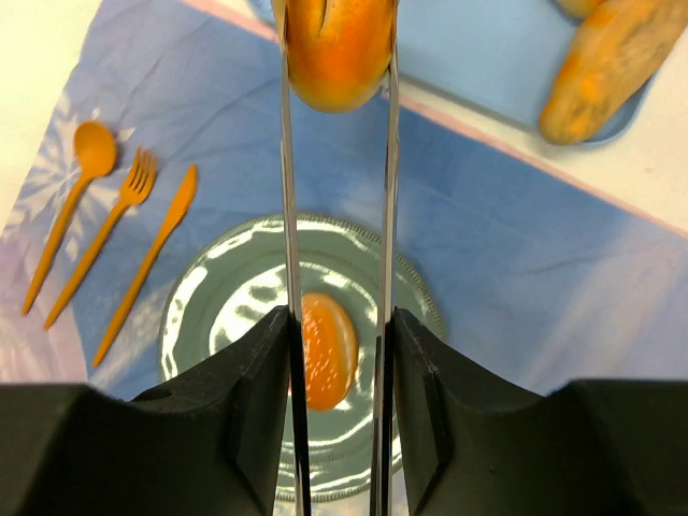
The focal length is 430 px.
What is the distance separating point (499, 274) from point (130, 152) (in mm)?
306

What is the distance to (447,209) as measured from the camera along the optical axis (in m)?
0.32

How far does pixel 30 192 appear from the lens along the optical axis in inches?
13.80

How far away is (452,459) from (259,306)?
11.01 inches

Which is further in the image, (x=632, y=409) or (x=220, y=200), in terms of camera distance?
(x=220, y=200)

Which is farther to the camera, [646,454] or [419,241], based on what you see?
[419,241]

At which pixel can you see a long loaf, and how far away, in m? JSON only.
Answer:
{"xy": [607, 65], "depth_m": 0.257}

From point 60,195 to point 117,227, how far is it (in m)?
0.06

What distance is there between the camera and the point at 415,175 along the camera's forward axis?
319 mm

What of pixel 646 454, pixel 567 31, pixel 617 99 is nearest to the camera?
pixel 646 454

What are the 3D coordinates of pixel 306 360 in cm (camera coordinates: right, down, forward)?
(-2.2, 7.0, 28.4)

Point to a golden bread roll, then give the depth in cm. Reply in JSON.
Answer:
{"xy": [337, 48], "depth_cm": 16.0}

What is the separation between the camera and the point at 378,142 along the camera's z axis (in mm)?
321

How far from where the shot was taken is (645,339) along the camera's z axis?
0.31 meters

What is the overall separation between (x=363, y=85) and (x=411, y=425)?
0.436 ft

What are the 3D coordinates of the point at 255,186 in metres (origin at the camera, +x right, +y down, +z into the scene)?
(-0.066, -0.054, 0.331)

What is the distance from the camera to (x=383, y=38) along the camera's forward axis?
16.9cm

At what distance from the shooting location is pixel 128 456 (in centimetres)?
4.6

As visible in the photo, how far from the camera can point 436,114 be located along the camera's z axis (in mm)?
317
